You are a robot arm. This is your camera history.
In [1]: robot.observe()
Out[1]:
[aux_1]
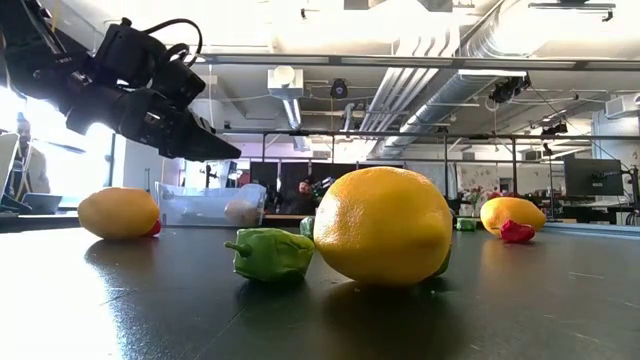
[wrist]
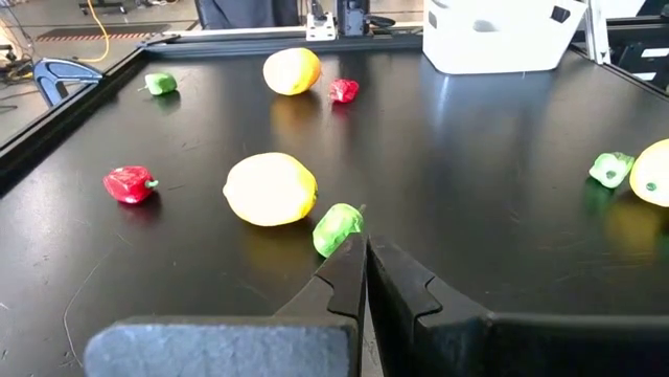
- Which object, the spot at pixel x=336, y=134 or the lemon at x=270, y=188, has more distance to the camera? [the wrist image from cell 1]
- The spot at pixel x=336, y=134
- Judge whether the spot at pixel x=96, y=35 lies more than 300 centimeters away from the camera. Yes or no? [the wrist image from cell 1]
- Yes
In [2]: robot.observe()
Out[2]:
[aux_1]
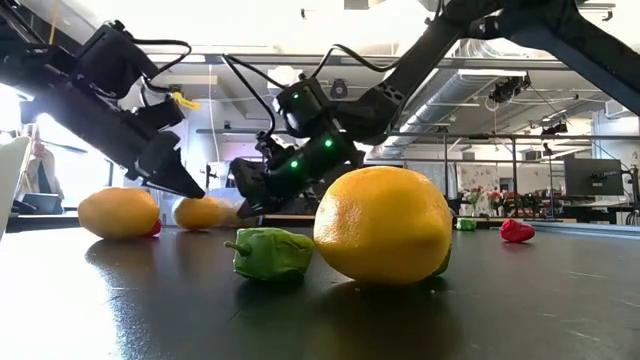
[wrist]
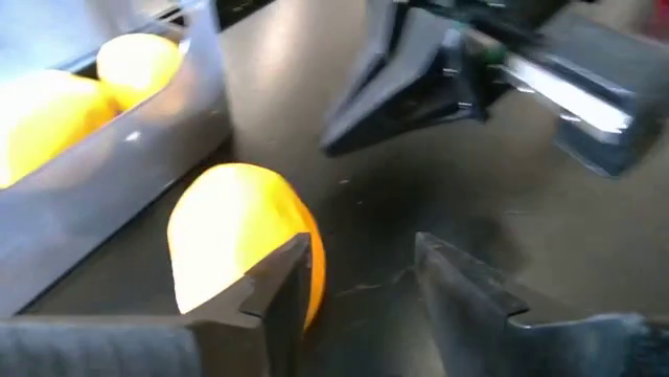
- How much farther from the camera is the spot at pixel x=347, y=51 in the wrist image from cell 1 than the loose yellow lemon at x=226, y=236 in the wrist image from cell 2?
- 47.1 centimeters
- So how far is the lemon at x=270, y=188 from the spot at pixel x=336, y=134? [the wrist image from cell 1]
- Roughly 15.0 centimeters
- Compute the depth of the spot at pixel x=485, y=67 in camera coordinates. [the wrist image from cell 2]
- Roughly 13.4 centimeters
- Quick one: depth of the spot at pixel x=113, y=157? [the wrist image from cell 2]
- Roughly 15.7 centimeters
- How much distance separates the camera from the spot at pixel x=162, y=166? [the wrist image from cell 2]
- Roughly 18.4 centimeters
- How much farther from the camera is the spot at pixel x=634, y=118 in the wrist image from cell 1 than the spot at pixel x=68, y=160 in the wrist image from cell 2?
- 23.5 centimeters
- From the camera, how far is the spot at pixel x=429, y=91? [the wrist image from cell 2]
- Roughly 15.3 centimeters
